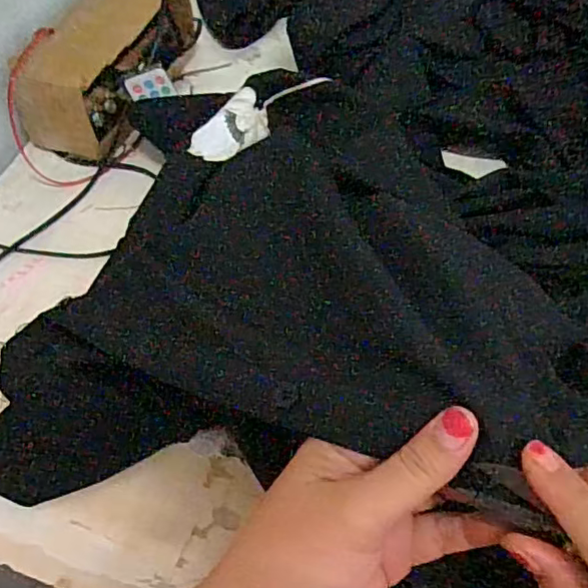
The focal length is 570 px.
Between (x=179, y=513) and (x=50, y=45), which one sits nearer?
(x=179, y=513)

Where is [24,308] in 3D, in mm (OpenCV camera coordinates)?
(-197, 10, 411)

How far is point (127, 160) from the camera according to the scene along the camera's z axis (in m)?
0.493

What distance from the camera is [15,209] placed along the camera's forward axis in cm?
46.4

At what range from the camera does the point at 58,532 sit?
1.079 feet

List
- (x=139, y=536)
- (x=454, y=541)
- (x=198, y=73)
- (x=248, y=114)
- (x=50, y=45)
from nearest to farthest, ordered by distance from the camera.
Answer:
(x=454, y=541) → (x=139, y=536) → (x=248, y=114) → (x=50, y=45) → (x=198, y=73)

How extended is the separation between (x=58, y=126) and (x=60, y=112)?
0.055 feet

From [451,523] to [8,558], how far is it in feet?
0.822

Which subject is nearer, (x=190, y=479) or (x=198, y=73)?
(x=190, y=479)

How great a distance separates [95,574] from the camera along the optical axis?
316 millimetres

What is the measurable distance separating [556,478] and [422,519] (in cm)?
6.4

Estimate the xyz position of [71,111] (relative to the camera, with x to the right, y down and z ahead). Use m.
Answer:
(-0.175, -0.143, 0.448)

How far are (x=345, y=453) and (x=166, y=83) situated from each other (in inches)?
15.11

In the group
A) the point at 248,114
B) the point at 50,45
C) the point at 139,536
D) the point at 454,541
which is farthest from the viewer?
the point at 50,45

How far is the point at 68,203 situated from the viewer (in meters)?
0.468

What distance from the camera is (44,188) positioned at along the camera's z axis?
47.4 centimetres

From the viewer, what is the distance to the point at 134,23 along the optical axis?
47.3cm

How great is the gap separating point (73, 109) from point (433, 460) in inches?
15.15

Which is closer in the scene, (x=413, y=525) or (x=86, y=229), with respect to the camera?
(x=413, y=525)

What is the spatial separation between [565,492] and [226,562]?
0.405ft

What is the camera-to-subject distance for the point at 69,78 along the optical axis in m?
0.432

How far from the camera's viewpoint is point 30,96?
1.464 ft

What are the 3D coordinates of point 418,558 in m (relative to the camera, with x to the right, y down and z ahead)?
(0.051, 0.110, 0.237)
